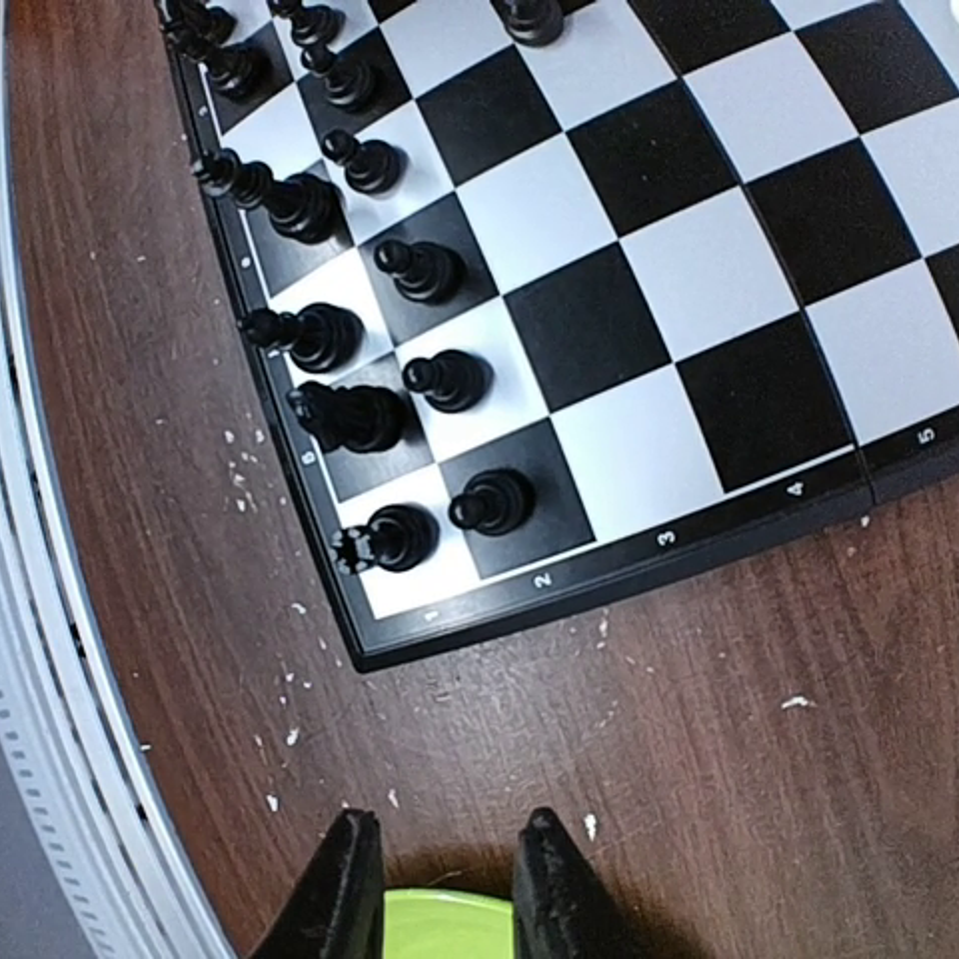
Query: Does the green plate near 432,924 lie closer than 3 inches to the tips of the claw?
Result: No
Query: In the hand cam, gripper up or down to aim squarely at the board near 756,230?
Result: up
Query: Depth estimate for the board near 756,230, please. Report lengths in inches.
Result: 5.3
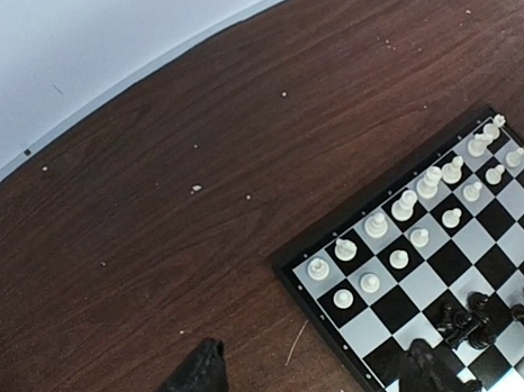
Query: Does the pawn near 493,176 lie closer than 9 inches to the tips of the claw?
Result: No
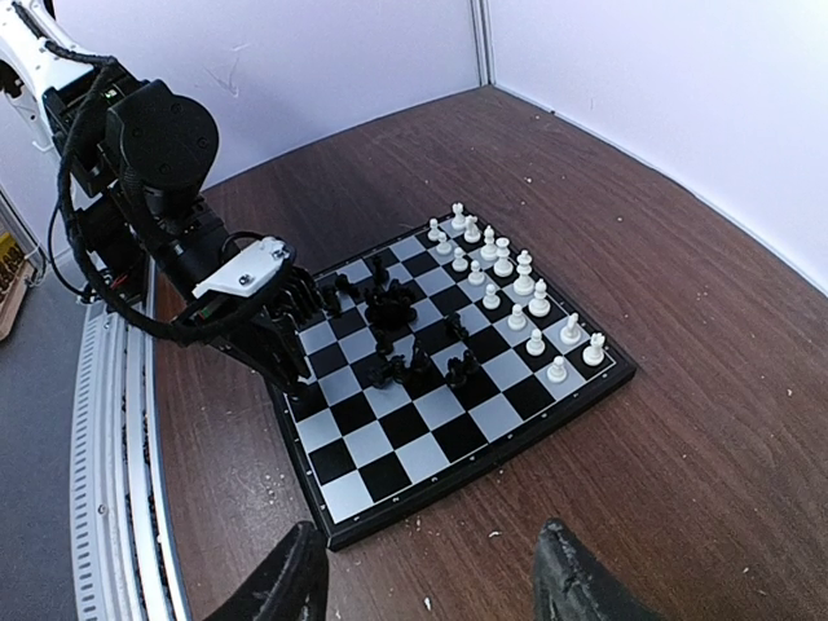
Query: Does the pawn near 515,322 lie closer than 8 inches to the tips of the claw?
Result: No
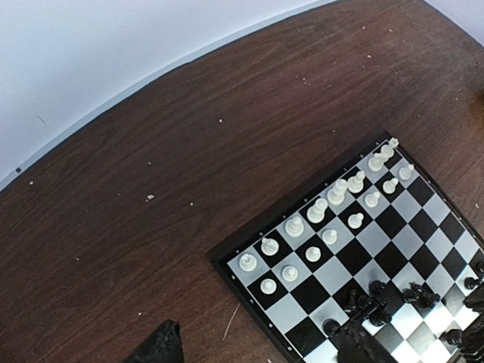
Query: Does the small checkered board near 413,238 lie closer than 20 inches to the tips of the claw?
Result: Yes
